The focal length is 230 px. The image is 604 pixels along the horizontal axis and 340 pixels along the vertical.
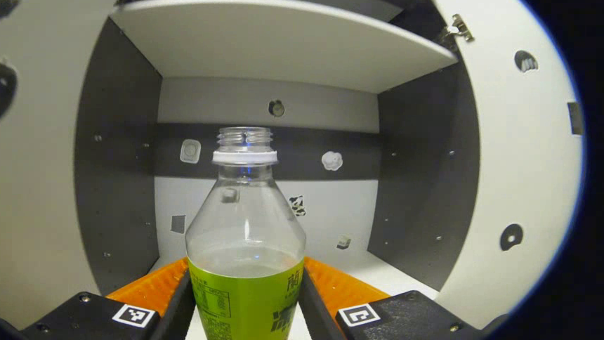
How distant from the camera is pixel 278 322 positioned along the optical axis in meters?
0.096

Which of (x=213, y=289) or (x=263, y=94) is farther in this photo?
(x=263, y=94)

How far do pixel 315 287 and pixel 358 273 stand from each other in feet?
1.232

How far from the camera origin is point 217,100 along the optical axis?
38.3 centimetres

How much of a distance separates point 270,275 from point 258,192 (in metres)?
0.044

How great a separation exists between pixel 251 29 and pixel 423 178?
38.6 centimetres

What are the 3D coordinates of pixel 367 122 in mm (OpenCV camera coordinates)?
(156, -120, 496)

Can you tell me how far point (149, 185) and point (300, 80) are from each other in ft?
1.230

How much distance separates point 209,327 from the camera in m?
0.090

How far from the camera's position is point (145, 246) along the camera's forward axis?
0.294m

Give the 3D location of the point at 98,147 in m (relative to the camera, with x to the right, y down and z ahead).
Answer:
(-0.209, -0.024, 0.162)

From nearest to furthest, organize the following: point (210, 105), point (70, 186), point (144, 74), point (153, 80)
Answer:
point (70, 186), point (144, 74), point (153, 80), point (210, 105)

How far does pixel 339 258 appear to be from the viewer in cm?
49.4

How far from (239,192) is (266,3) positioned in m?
0.222

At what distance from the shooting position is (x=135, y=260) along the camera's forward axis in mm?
249

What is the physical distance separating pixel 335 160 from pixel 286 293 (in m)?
0.393

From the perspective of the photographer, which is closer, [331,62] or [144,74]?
[144,74]

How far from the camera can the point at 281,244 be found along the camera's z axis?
0.097 meters

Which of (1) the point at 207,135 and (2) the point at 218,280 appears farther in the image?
(1) the point at 207,135

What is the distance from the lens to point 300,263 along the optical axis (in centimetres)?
10.4

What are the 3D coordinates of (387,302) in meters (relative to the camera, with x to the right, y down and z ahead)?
(0.042, 0.064, 0.077)

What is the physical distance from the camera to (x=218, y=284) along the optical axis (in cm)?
8.3

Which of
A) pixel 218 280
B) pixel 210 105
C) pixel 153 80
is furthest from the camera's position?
pixel 210 105
